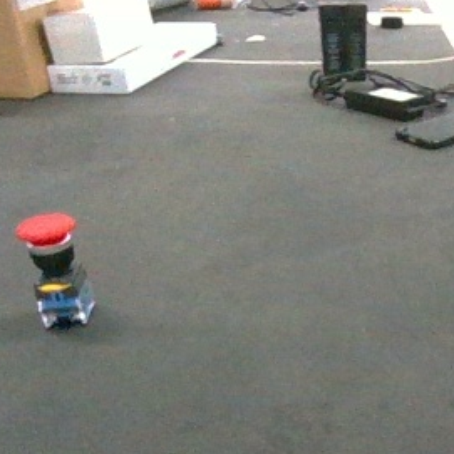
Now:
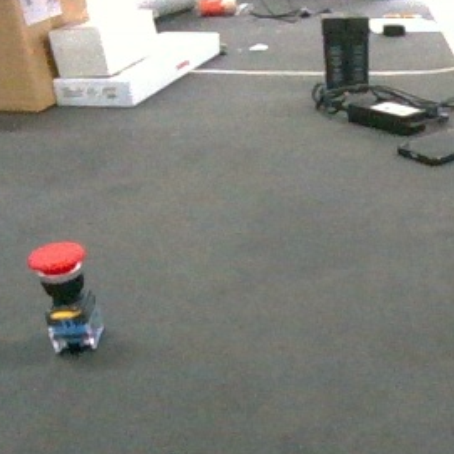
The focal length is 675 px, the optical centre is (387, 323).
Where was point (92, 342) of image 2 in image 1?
[83, 317]
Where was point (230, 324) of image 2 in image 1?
[224, 300]
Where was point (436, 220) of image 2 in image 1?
[434, 201]
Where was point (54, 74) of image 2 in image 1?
[48, 60]
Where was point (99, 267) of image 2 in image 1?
[91, 245]
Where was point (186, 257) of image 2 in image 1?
[180, 236]
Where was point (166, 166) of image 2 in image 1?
[161, 150]
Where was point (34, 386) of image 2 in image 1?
[22, 359]
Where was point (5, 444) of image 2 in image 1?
out of view
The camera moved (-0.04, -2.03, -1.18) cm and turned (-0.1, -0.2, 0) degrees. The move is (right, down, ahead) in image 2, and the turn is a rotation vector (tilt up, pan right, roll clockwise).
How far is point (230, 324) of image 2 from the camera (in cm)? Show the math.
Same point in image 1: (224, 300)
Lens distortion: small
Corrected for the turn = (224, 300) rotated by (0.1, 0.2, 0) degrees = (226, 299)
Disparity in y = 299 − 324 = -25 px
Pixels from centre = 299 − 323 = -24 px
Depth = (focal length × move down − pixels from centre × move ahead) / disparity = (675 × (-2.03) − (-24) × (-1.18)) / (-25) = (-1370.25 − 28.32) / (-25) = -1398.57 / (-25) = 55.9 cm
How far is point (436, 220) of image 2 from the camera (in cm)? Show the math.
Same point in image 1: (434, 201)
Lens distortion: small
Corrected for the turn = (434, 201) rotated by (0.1, 0.2, 0) degrees = (436, 200)
Disparity in y = 200 − 220 = -20 px
Pixels from centre = 200 − 323 = -123 px
Depth = (focal length × move down − pixels from centre × move ahead) / disparity = (675 × (-2.03) − (-123) × (-1.18)) / (-20) = (-1370.25 − 145.14) / (-20) = -1515.39 / (-20) = 75.8 cm
